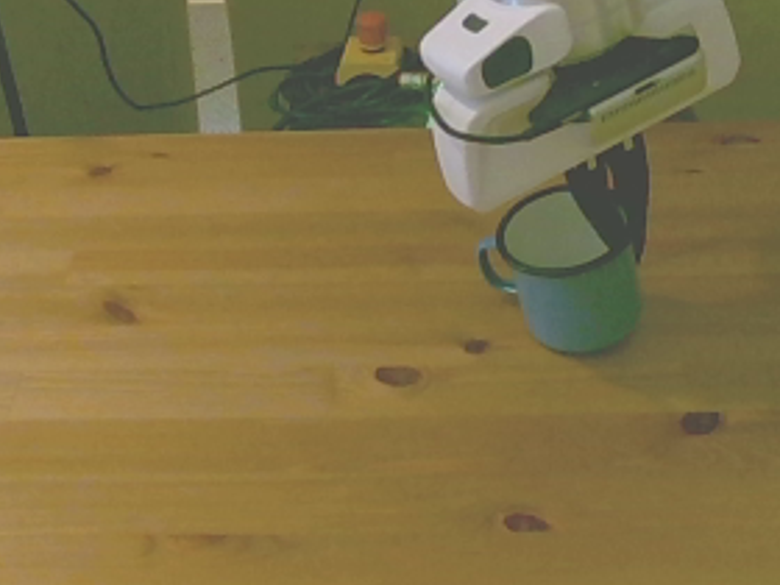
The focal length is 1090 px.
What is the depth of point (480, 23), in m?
0.62
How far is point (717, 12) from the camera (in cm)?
65.7
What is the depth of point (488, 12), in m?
0.62
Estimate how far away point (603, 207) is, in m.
0.70
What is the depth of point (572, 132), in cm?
65.6
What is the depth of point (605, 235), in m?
0.71
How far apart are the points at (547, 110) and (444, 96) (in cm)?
6.2
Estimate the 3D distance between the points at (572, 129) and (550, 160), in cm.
2.2
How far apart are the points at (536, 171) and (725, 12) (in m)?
0.15
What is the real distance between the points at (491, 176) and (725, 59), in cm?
16.7
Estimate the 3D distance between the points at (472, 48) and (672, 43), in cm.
13.5
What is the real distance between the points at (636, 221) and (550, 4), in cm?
18.4
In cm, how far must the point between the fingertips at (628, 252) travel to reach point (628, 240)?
2.1
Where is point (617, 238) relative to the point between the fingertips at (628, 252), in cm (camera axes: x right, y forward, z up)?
-1.3, -2.3, 1.0
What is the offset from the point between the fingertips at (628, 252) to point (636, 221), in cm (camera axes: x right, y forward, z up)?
0.0, -2.3, 2.1
